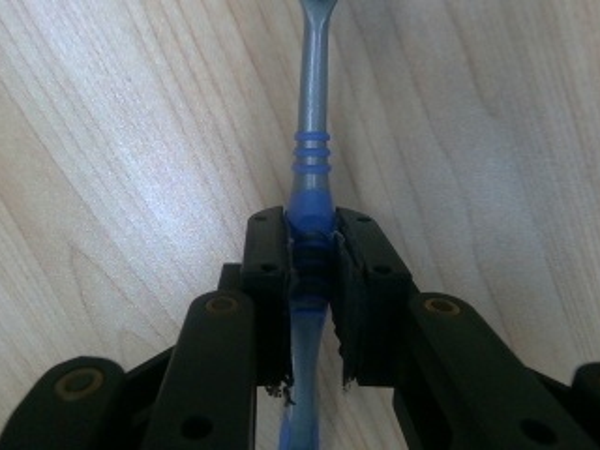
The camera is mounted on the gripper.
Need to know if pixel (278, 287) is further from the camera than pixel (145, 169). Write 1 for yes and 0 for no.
0
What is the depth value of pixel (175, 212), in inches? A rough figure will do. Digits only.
5
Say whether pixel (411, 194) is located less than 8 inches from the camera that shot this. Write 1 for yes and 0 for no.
1
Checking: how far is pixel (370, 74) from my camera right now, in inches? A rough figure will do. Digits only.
4
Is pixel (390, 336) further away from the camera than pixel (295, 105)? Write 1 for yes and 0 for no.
0
